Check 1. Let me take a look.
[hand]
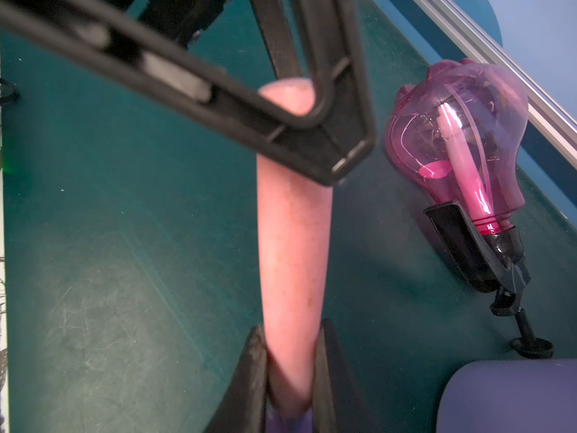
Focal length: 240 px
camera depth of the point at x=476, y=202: 28.9 cm.
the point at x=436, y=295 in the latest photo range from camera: 31.1 cm.
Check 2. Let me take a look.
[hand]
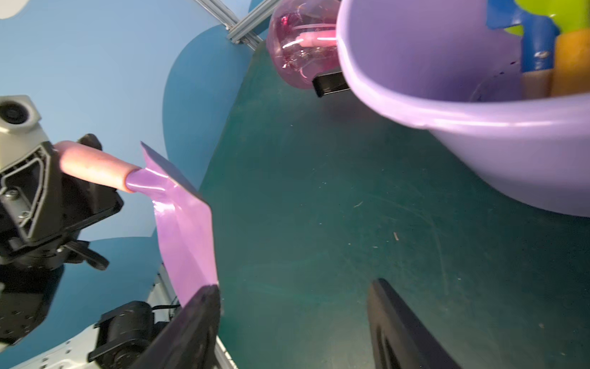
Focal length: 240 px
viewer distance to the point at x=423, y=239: 24.9 cm.
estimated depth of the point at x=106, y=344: 37.0 cm.
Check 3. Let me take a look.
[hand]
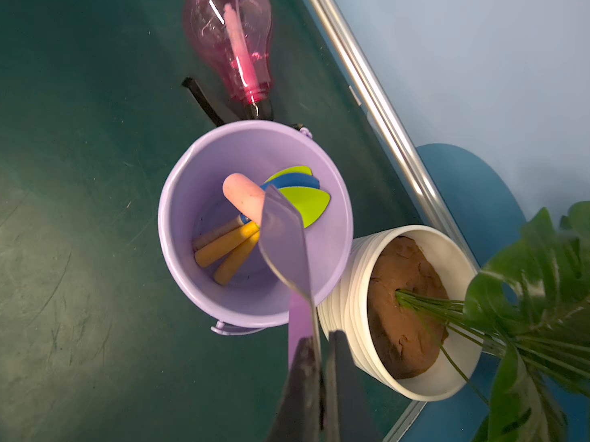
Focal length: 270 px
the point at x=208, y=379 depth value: 41.4 cm.
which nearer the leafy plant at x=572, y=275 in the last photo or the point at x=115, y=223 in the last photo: The leafy plant at x=572, y=275 in the last photo.
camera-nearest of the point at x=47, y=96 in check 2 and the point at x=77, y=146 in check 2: The point at x=77, y=146 in check 2.
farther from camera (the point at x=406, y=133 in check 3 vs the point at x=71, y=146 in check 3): The point at x=406, y=133 in check 3.
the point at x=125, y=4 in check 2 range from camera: 55.0 cm.
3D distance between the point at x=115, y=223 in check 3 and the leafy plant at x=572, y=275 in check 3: 55.1 cm.
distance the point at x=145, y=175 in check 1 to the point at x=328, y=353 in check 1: 27.6 cm.
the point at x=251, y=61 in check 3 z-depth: 42.6 cm.
